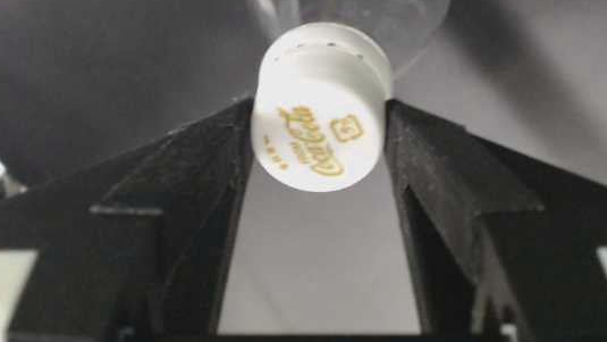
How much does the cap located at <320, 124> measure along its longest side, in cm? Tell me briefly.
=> Maybe 3.8 cm.
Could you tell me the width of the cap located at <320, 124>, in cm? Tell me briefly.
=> 2.7 cm
